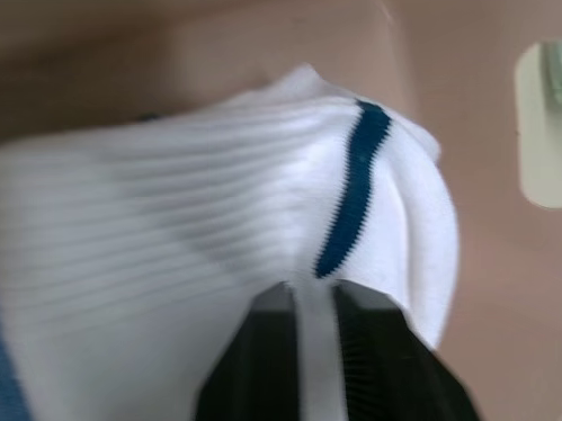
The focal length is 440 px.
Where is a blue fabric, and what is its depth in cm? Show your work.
Position in the image: (371, 132)
Opposite edges: (332, 272), (377, 104)
Size in the image = √((377 - 332)² + (272 - 104)²) = 174 px
True size ≈ 4.4 cm
Distance from the camera = focal length · true size / size in the image = 440 · 4.4 / 174 = 11.1 cm
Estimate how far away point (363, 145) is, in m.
0.11
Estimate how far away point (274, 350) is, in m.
0.07
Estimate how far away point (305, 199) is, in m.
0.10
